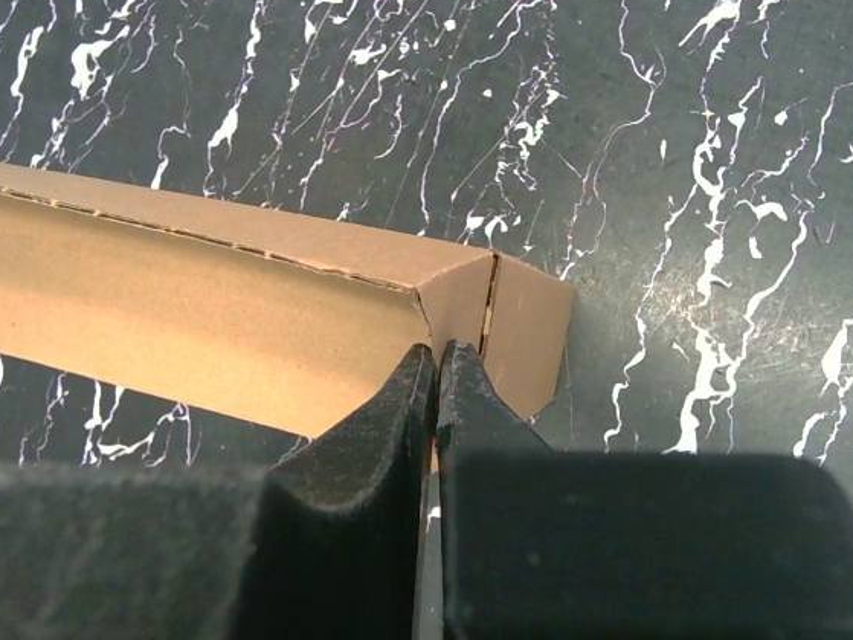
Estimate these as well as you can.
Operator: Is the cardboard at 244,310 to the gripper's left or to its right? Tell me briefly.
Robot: Looks like left.
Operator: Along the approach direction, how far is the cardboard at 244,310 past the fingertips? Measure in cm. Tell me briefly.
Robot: 4 centimetres or so.
